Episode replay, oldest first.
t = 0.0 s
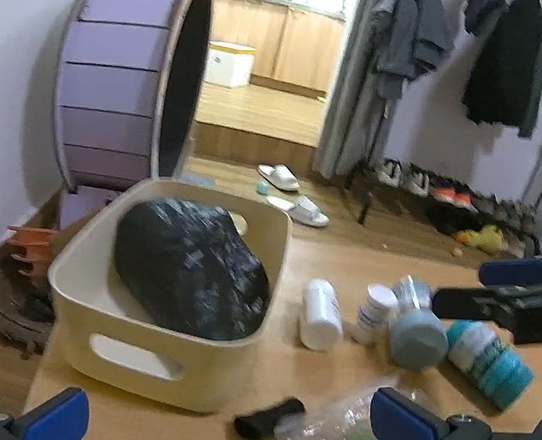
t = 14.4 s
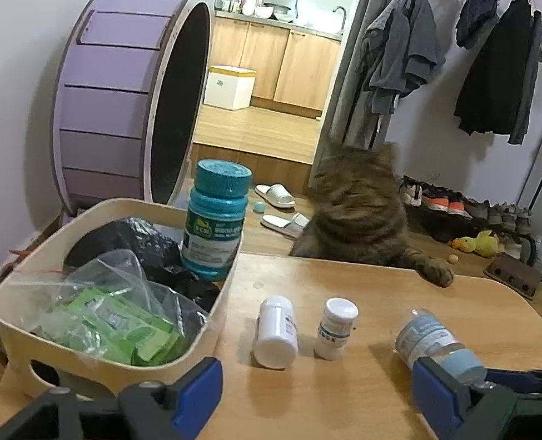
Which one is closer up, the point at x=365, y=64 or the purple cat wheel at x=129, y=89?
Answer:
The purple cat wheel at x=129, y=89
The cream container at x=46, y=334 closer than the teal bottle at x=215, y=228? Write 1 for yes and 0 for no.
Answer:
1
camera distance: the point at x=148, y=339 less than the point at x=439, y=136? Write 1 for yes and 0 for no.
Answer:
1
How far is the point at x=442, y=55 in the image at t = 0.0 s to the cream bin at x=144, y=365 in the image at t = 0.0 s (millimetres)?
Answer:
Approx. 1776 mm
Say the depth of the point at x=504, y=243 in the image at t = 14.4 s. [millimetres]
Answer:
Approx. 1943 mm
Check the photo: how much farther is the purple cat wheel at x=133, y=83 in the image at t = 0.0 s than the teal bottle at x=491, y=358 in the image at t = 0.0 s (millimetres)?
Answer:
Approx. 630 mm
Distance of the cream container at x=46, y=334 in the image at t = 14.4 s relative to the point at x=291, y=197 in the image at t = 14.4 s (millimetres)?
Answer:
Approx. 1782 mm
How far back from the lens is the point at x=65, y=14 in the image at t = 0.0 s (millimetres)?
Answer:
Approx. 1067 mm
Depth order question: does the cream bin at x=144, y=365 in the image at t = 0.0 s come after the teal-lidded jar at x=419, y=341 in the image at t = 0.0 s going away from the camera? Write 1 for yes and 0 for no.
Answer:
0
